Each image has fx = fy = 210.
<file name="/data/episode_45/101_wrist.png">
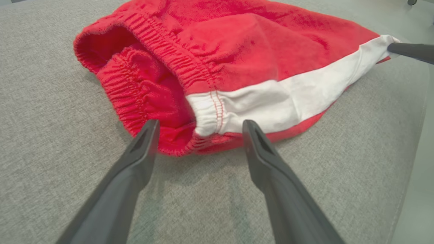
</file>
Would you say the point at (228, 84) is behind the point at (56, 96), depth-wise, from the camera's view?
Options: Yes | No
No
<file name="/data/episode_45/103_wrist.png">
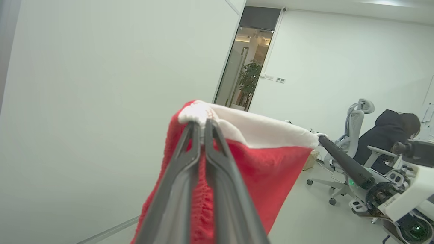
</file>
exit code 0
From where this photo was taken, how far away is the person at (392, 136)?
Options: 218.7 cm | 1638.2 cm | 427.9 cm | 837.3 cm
218.7 cm
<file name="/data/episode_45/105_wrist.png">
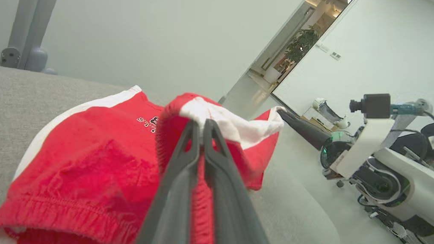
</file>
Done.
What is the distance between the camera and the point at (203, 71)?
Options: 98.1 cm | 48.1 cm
98.1 cm
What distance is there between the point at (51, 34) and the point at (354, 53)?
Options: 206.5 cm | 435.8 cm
435.8 cm
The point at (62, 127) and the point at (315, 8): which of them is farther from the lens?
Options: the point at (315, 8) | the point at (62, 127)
the point at (315, 8)
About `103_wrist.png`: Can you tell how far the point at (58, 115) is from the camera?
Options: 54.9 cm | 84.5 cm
54.9 cm
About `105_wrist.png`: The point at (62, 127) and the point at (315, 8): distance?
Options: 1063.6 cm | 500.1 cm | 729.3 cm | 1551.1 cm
500.1 cm
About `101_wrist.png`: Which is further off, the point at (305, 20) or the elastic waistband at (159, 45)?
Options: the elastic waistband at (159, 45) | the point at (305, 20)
the point at (305, 20)
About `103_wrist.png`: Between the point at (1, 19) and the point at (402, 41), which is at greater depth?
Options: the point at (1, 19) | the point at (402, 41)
the point at (402, 41)
